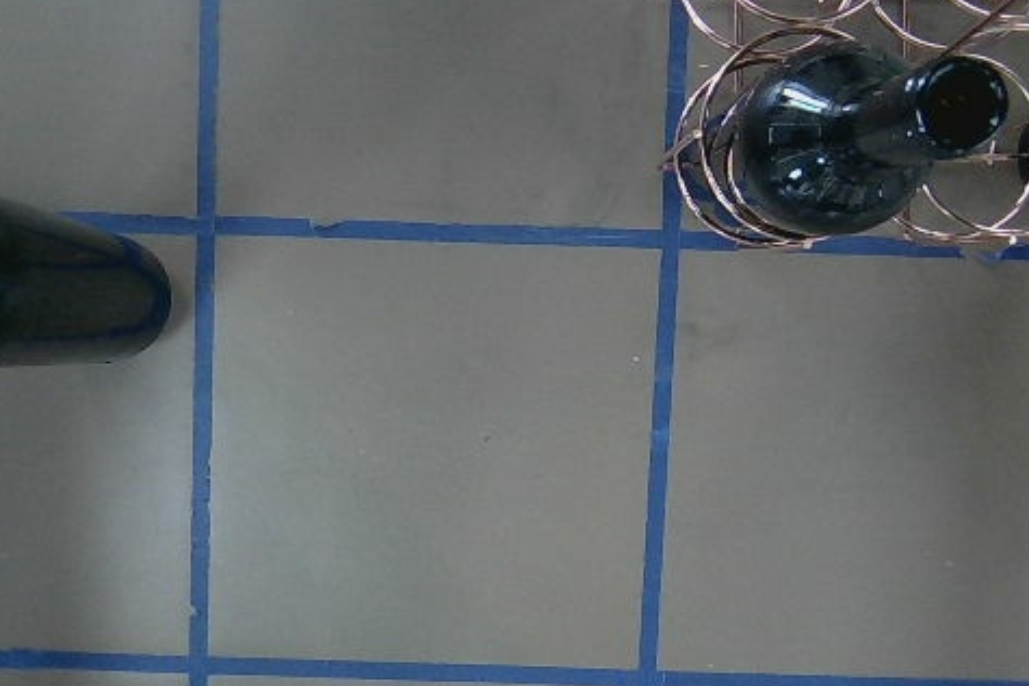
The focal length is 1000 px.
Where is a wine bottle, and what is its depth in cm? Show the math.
Pixel: (839, 130)
Opposite edges: (806, 51), (913, 195)
Apparent span = sqrt((913 - 806)**2 + (195 - 51)**2) = 179 px
Physical span ~ 6.5 cm
Depth = focal length * physical span / apparent span = 1000 * 6.5 / 179 = 36.3 cm
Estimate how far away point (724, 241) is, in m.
0.528
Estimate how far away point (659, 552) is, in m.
0.541
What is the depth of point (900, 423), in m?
0.535
